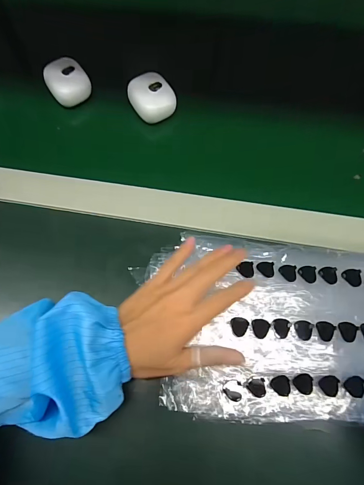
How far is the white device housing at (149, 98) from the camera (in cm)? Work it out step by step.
Edge pixels: (137, 76), (166, 119)
Actual span ≈ 6.2 cm
Apparent span = √((166 - 137)² + (119 - 76)²) = 52 px
Focal length ≈ 300 px
Distance = focal length × actual span / apparent span = 300 × 6.2 / 52 = 35.8 cm
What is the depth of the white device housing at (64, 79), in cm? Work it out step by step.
Edge pixels: (54, 60), (81, 103)
Actual span ≈ 6.2 cm
Apparent span = √((81 - 54)² + (103 - 60)²) = 51 px
Distance = focal length × actual span / apparent span = 300 × 6.2 / 51 = 36.5 cm
